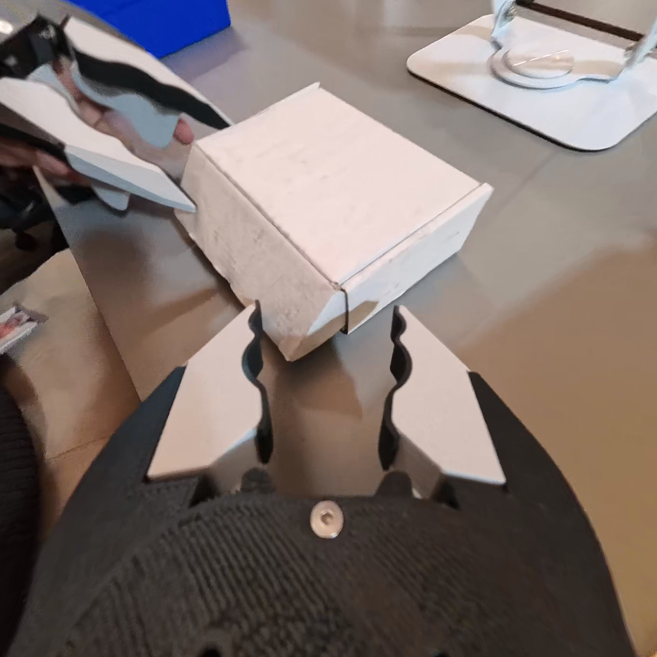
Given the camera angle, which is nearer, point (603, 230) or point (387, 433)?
point (387, 433)

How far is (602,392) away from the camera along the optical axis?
15.3 cm

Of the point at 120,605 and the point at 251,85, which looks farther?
the point at 251,85

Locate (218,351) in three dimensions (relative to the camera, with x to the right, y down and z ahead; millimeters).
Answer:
(-39, 8, 97)

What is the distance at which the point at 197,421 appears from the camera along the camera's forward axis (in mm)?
72

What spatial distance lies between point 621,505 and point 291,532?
175mm

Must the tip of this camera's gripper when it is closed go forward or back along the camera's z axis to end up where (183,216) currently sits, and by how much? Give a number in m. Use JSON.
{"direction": "forward", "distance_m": 0.050}

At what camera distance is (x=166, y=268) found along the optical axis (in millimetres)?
213

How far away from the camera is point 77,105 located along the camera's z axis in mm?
195

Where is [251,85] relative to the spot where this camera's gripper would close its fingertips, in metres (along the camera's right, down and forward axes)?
(-0.089, -0.264, 0.163)

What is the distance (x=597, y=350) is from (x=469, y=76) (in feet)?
0.983

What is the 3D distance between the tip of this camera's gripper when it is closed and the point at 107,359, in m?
0.239

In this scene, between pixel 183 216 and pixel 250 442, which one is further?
pixel 183 216

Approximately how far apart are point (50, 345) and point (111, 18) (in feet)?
1.185

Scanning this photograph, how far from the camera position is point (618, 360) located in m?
0.159

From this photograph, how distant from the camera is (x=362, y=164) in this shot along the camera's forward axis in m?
0.164

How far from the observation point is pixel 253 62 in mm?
337

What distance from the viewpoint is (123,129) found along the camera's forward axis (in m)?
0.255

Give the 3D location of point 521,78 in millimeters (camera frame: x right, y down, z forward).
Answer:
(188, -243, 269)

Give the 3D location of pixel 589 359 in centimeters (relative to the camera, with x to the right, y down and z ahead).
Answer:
(15.2, 1.8, 16.1)

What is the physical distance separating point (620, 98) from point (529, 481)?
381mm

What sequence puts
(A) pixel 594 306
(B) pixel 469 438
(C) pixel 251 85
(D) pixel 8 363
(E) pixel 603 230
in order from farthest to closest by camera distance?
(C) pixel 251 85, (D) pixel 8 363, (E) pixel 603 230, (A) pixel 594 306, (B) pixel 469 438

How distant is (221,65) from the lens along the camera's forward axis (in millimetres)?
341

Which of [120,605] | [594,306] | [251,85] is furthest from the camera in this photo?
[251,85]

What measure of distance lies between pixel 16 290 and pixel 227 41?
0.402 metres

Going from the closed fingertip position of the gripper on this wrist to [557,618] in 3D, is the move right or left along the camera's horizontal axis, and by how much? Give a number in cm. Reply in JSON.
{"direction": "right", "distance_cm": 3.3}

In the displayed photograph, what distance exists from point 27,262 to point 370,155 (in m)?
1.646
